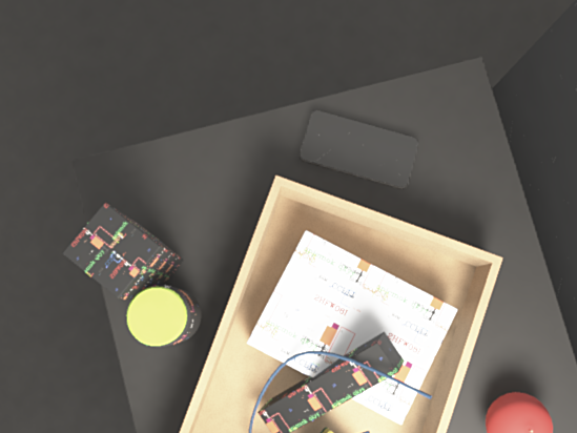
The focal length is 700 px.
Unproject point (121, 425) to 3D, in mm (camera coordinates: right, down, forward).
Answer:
(-394, 492, 1660)

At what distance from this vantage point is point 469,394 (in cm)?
92.2

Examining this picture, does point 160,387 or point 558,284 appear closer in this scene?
point 160,387

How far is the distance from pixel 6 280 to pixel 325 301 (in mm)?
1104

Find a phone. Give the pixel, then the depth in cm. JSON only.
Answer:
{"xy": [358, 149], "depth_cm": 95.7}

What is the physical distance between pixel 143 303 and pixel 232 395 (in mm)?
205

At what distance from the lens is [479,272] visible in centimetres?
91.5

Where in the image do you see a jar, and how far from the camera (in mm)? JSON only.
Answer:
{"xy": [163, 315], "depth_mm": 790}

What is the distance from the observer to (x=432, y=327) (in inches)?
34.14

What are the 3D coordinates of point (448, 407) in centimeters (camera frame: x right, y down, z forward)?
(19.3, 23.1, 84.6)

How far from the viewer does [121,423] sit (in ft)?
5.447

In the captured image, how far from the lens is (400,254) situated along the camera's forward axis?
0.943m

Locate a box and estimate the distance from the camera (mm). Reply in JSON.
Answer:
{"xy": [349, 316], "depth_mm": 868}

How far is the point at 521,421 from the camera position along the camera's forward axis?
0.847 m

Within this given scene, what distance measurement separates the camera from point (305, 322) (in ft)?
2.842

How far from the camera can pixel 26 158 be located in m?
1.745

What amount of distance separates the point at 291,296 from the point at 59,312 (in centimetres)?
100.1

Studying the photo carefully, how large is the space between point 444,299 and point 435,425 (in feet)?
0.548
